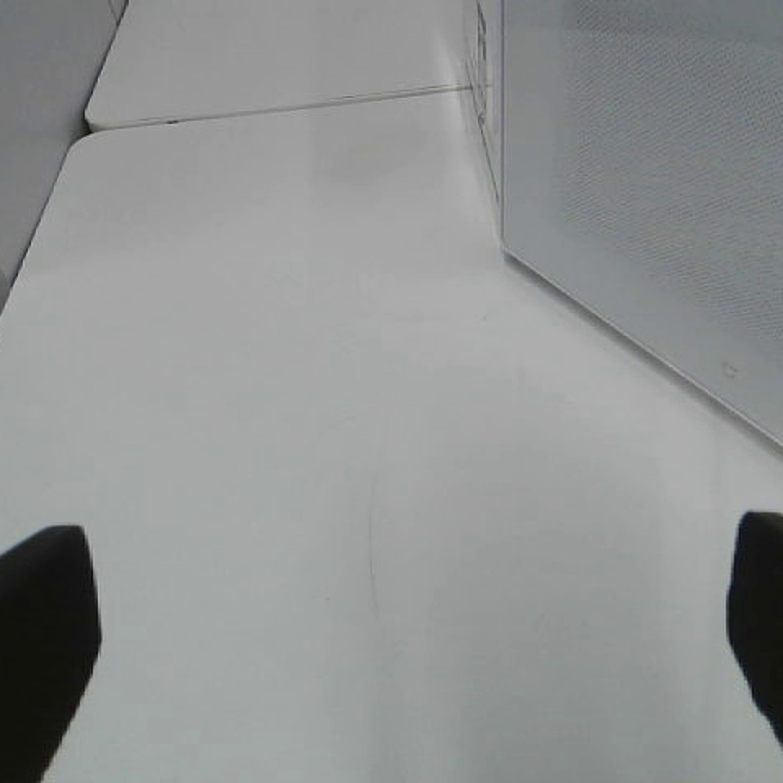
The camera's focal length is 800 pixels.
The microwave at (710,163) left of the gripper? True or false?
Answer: false
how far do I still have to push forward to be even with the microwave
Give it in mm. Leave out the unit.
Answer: 268
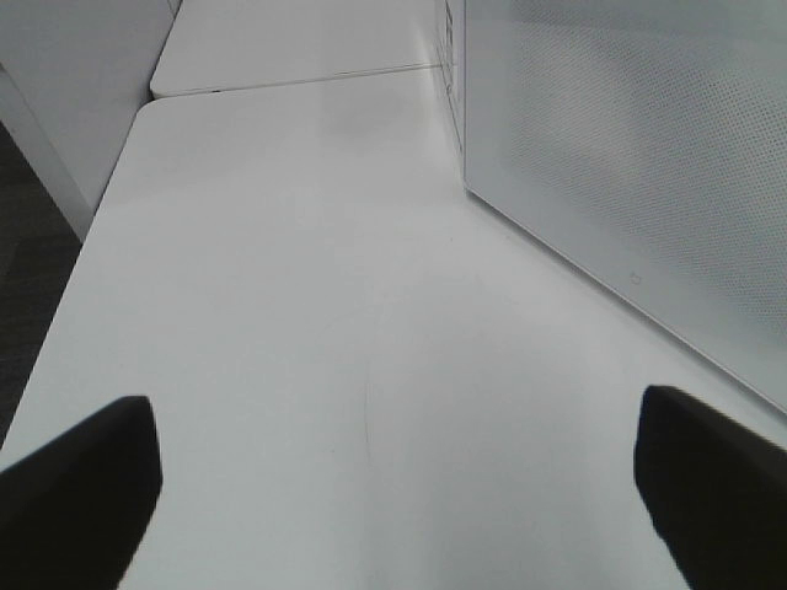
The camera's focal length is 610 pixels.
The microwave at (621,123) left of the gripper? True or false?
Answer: false
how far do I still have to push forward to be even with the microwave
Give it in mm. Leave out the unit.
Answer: 268
